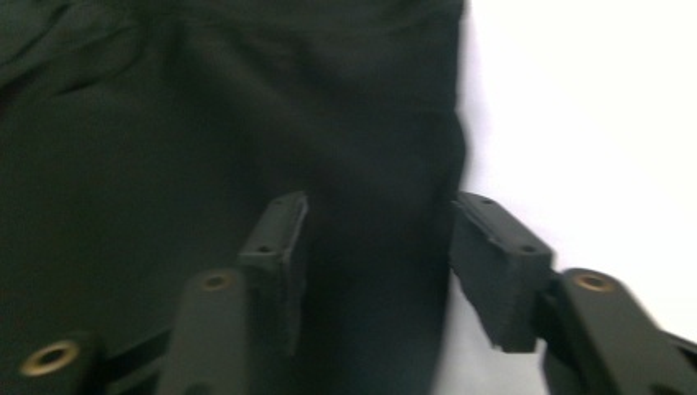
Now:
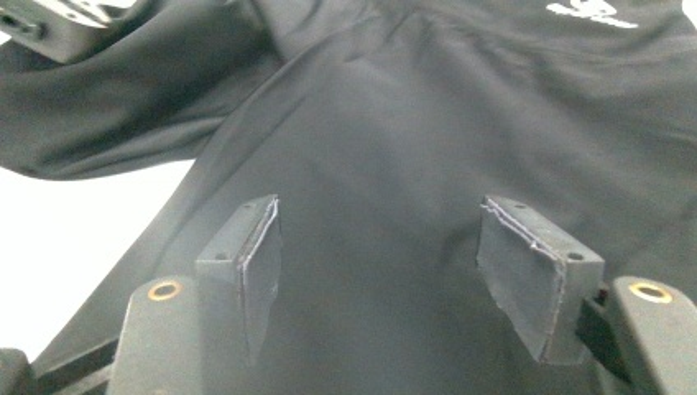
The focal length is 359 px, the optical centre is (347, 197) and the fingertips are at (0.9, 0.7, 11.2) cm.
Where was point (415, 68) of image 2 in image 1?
[165, 81]
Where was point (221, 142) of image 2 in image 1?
out of view
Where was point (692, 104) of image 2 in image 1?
[435, 70]
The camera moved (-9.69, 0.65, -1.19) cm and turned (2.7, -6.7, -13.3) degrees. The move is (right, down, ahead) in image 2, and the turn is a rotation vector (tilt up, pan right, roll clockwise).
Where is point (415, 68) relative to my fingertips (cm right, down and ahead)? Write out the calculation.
Same point in image 1: (165, 81)
Lens distortion: small
With the camera's turn undone = (165, 81) rotated by (-2.7, 6.7, 13.3) degrees = (244, 73)
Shift in x = 244 - 415 = -171 px
Pixels from centre = 244 - 347 = -103 px
Depth = (focal length * move right - pixels from centre * move ahead) / shift = (359 * (-9.69) - (-103) * (-1.19)) / (-171) = (-3478.71 - 122.57) / (-171) = -3601.28 / (-171) = 21.1 cm
Right of the camera = (x - centre x) * depth / focal length = (415 - 347) * 21.1 / 359 = 4.0 cm
Down from the camera = (y - centre y) * depth / focal length = (68 - 197) * 21.1 / 359 = -7.6 cm
From the fingertips = (right, down, depth) - fingertips = (4.0, -7.6, 21.1) - (0.9, 0.7, 11.2) = (3.1, -8.3, 9.9) cm
Between the fingers? no
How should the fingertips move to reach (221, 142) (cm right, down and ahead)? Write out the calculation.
Same point in image 1: out of view, so can't triangulate
Depth by eye ~ 18.4 cm
Right of the camera = (x - centre x) * depth / focal length = (221 - 347) * 18.4 / 359 = -6.5 cm
Down from the camera = (y - centre y) * depth / focal length = (142 - 197) * 18.4 / 359 = -2.8 cm
From the fingertips = (right, down, depth) - fingertips = (-6.5, -2.8, 18.4) - (0.9, 0.7, 11.2) = (-7.4, -3.5, 7.2) cm
Between the fingers? no
